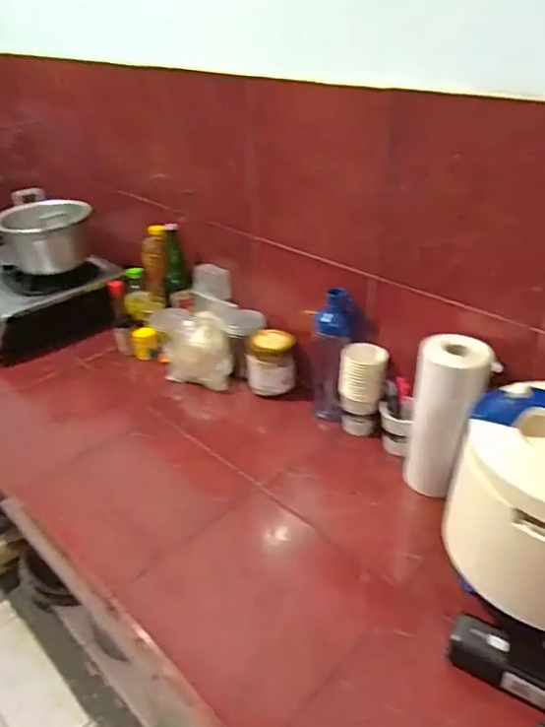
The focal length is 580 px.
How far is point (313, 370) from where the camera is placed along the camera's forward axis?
1.150 m

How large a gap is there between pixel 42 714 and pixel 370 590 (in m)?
1.084

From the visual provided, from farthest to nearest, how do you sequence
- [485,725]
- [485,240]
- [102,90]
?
1. [102,90]
2. [485,240]
3. [485,725]

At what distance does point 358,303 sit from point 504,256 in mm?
284

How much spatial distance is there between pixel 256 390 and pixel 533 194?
2.149 feet

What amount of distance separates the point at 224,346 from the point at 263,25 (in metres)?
1.139

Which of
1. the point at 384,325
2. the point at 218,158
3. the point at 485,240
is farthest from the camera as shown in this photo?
the point at 218,158

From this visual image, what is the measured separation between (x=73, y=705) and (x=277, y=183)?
1.344 metres

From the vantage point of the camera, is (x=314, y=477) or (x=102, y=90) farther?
(x=102, y=90)

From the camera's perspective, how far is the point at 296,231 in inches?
43.40

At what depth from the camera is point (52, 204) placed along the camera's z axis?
133.6 centimetres

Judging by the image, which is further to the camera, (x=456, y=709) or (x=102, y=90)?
(x=102, y=90)

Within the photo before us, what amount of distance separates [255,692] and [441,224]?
0.694 metres

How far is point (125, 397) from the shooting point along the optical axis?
4.171 ft

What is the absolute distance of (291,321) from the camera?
1.187 meters

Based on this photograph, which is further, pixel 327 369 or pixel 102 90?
pixel 102 90

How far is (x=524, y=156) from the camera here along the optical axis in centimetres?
73.9

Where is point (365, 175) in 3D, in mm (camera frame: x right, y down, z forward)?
(153, -308, 948)

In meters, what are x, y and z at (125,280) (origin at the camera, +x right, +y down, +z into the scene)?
(-0.344, -0.195, 1.350)

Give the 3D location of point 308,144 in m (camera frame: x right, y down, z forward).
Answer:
(0.062, -0.379, 0.999)

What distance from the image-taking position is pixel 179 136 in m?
1.264

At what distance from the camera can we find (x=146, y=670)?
0.764 m

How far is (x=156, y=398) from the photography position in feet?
4.120
